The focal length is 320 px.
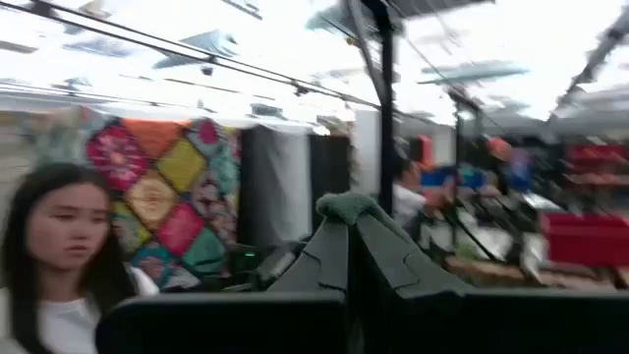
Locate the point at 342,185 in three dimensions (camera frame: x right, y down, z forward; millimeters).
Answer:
(336, 90, 3688)

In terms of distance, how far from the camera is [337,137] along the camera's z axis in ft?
11.86

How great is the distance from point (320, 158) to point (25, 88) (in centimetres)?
303.7

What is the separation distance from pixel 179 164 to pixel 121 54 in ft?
6.02

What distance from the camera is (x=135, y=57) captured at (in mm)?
3073

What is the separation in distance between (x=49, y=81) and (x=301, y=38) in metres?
2.65

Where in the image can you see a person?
(49,257)

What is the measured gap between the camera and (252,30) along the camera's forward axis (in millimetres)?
2587

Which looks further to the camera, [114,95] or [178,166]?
[114,95]

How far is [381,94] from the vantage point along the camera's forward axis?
735mm

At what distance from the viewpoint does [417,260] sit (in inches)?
2.75

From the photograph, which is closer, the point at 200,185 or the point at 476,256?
the point at 476,256

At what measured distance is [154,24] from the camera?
234.6cm

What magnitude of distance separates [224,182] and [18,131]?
1143 mm

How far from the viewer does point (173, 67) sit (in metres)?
3.28

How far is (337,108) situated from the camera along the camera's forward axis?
4.53 meters

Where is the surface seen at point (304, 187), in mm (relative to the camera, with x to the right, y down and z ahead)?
(-92, 96, 3167)

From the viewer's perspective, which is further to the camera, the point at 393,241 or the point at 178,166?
the point at 178,166
